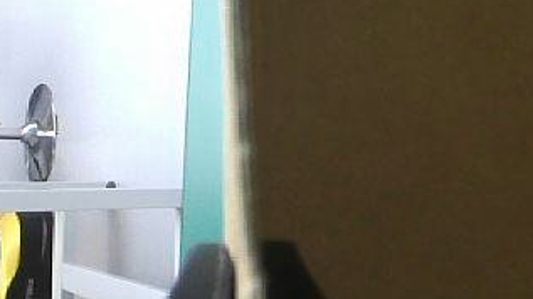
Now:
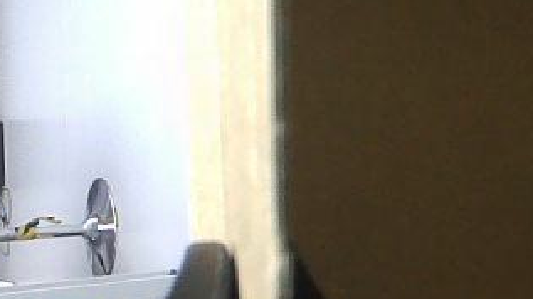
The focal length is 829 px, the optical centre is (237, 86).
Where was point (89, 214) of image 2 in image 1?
[30, 119]
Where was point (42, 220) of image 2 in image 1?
out of view
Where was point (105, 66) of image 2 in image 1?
out of view
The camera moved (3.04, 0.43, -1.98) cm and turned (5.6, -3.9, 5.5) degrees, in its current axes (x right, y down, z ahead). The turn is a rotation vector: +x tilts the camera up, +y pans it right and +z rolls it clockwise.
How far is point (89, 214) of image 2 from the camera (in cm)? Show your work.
Match in image 1: (30, 119)
Lens distortion: small
Corrected for the turn = (30, 119) rotated by (-5.6, 3.9, -5.5) degrees = (95, 217)
Disparity in x = 95 − 89 = 6 px, too small to triangulate
Depth by eye ≈ 434.5 cm
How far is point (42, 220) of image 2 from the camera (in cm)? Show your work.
Match in image 1: out of view, so can't triangulate
Depth by eye ≈ 499.3 cm
